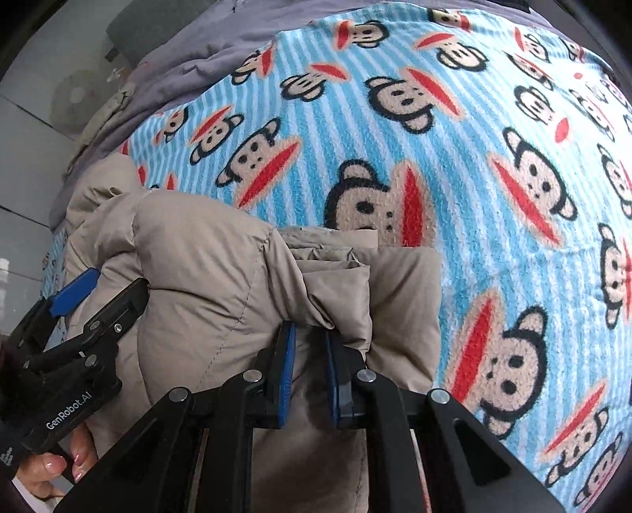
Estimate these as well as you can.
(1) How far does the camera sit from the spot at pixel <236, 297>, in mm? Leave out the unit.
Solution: 106
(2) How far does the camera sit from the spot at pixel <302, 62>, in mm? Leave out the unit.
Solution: 208
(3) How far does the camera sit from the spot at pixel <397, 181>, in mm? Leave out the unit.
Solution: 138
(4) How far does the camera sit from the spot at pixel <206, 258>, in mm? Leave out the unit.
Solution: 104
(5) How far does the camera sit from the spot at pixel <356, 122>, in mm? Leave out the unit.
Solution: 159
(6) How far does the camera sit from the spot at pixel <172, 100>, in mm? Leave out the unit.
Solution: 326
